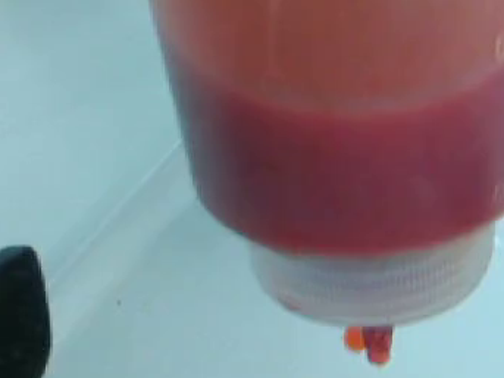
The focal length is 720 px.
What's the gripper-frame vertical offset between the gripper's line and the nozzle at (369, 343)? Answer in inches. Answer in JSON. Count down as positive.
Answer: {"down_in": 3.4}
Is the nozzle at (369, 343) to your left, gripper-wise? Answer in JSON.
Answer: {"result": false}
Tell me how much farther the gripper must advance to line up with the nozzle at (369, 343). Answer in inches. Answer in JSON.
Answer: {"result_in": 4.5}
